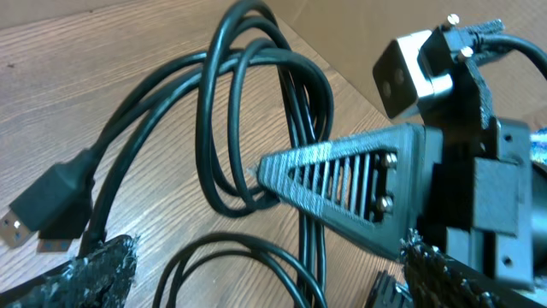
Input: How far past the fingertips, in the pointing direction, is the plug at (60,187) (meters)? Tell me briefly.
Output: 0.010 m.
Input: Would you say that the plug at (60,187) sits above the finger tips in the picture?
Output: Yes.
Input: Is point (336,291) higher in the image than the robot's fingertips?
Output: No.
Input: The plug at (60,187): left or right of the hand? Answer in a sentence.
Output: It's left for the plug at (60,187).
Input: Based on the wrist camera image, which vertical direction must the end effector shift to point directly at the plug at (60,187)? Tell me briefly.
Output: In the picture, up.
